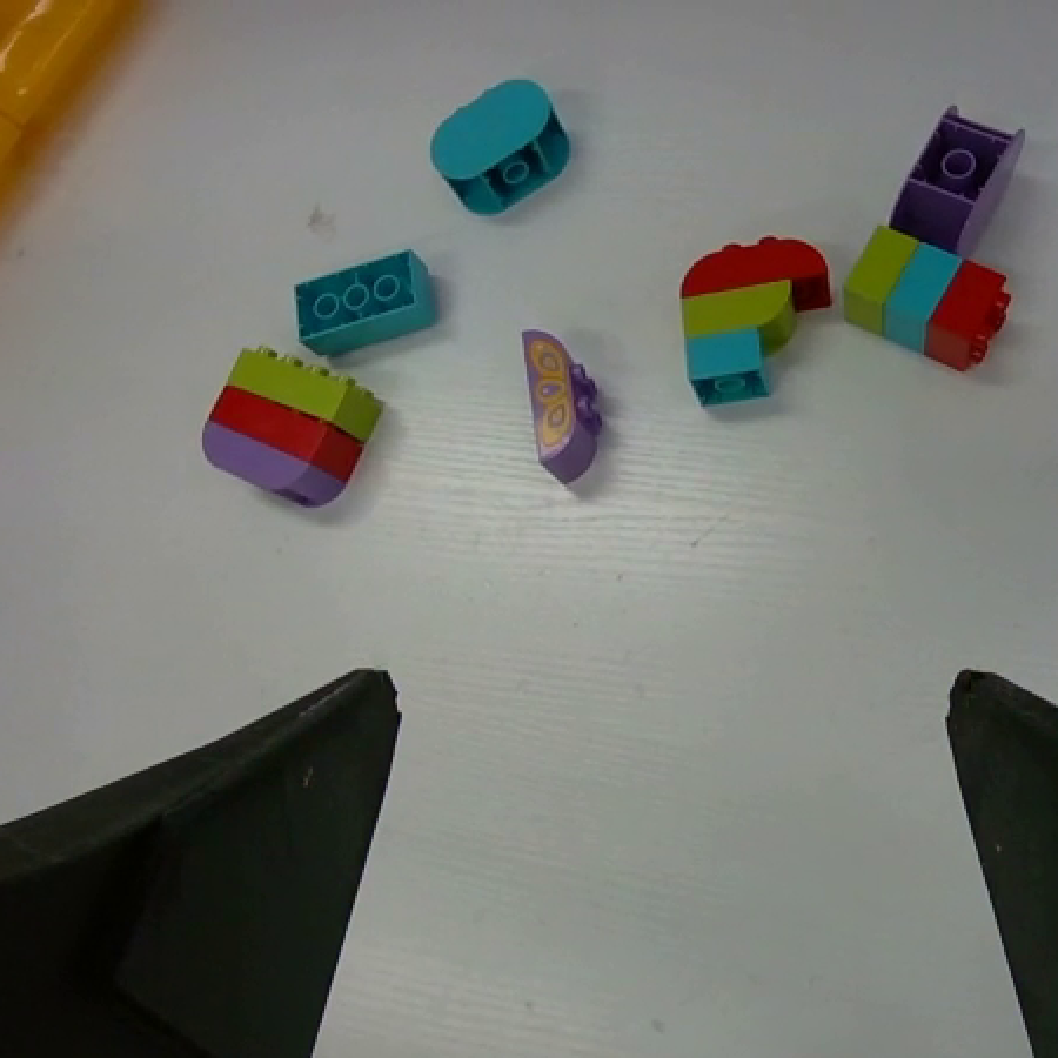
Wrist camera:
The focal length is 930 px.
Suppose the purple brick at <233, 452> and the purple lego at <960, 177> trade spots. Would the purple brick at <233, 452> then be the one farther left in the image?
no
When adding a border on one side to centre the purple brick at <233, 452>, which side is left without a border, right or left?
right
When passing the rounded teal lego at <499, 146> over to the purple lego at <960, 177>, does the object travel rightward in the photo?
yes
